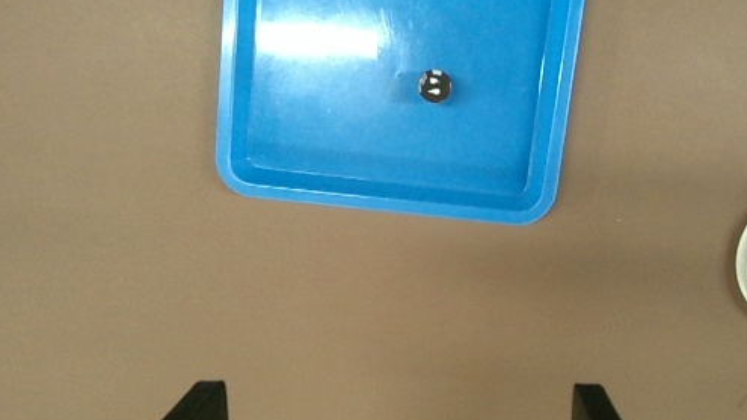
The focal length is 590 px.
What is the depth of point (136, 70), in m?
0.573
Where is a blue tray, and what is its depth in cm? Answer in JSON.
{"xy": [346, 14], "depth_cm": 56.8}
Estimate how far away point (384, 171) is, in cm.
59.7
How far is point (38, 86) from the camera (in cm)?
57.3
